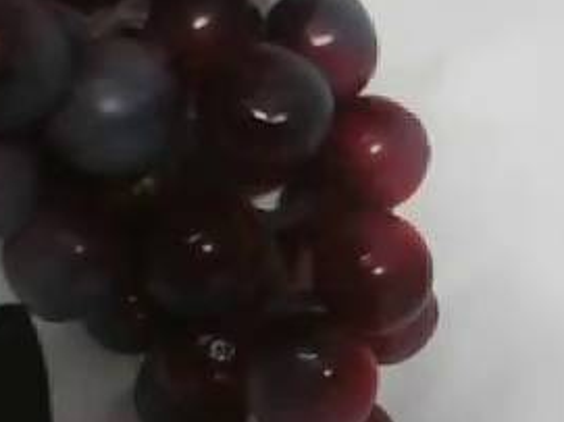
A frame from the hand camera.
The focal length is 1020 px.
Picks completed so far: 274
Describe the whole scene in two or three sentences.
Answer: A bunch of shiny, dark red and purple grapes fills the left and middle of the view against a plain, pale surface. Small bright highlights show on many of the grapes. Part of a black object is visible at the lower left edge.
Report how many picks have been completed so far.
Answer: 274 picks
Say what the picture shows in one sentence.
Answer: The picture shows a close-up of a cluster of glossy dark red and purple grapes on a whitish background.
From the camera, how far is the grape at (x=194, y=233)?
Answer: approx. 0.122 meters
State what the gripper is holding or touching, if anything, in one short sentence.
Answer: The gripper can't be clearly seen holding or touching anything.
